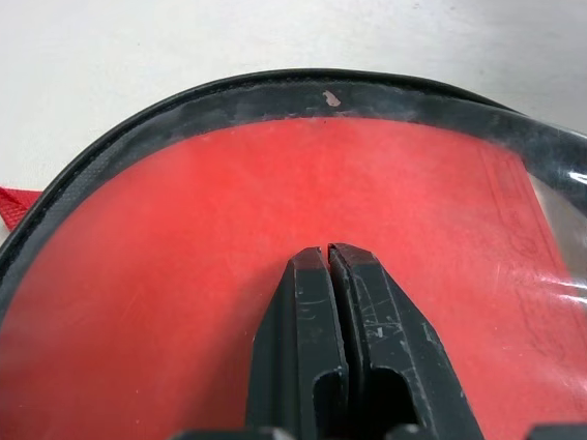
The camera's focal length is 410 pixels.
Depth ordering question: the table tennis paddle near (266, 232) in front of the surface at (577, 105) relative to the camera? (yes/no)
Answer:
yes
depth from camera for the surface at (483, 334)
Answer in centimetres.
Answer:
Depth: 10.2 centimetres.
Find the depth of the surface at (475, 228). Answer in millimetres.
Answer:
Its depth is about 120 millimetres.
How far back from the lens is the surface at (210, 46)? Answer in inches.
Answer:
7.8 inches, roughly.
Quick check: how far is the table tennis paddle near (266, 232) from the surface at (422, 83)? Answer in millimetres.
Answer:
I get 78 millimetres.
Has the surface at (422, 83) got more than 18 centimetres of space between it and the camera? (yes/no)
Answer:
no
